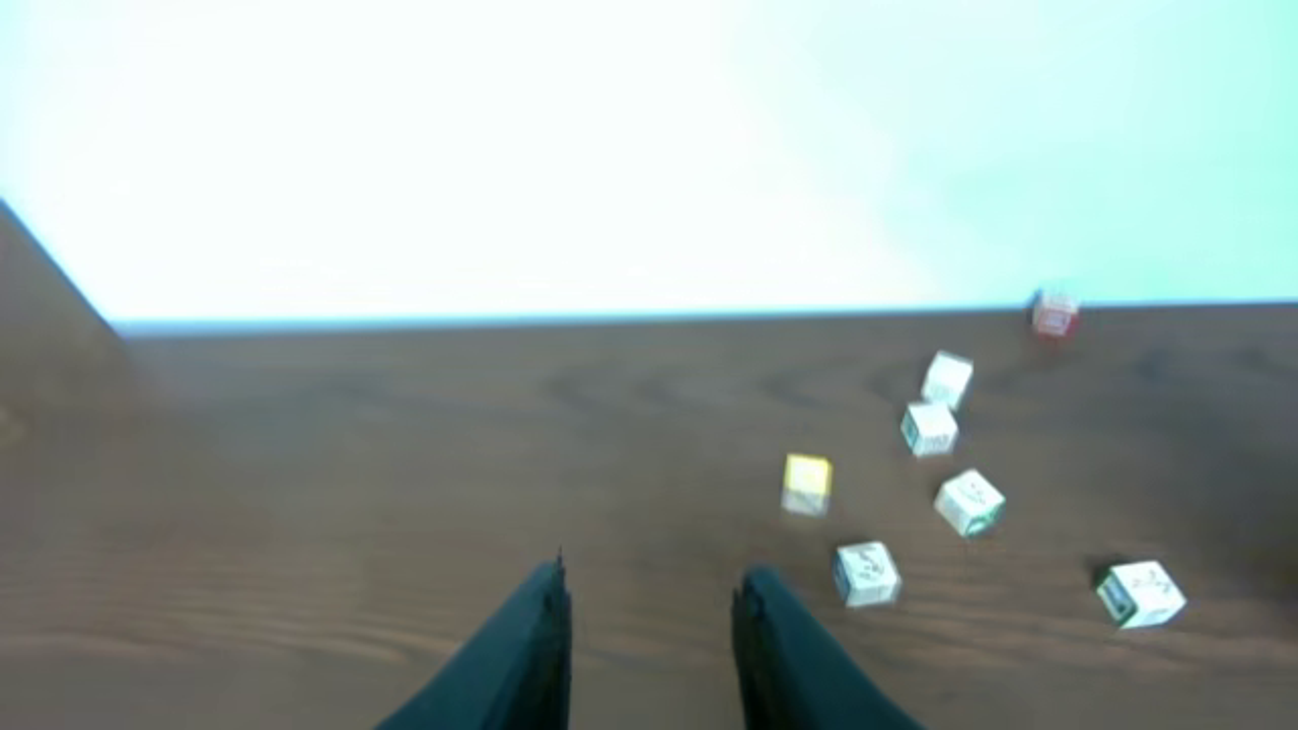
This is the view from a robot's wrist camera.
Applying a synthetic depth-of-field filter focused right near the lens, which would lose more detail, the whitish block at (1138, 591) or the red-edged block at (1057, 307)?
The red-edged block
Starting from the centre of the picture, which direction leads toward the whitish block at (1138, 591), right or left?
Right
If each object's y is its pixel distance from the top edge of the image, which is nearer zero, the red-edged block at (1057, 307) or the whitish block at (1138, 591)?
The red-edged block
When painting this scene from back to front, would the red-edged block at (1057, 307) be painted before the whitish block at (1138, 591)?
Yes
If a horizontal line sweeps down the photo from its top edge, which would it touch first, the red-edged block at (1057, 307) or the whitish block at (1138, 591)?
The red-edged block
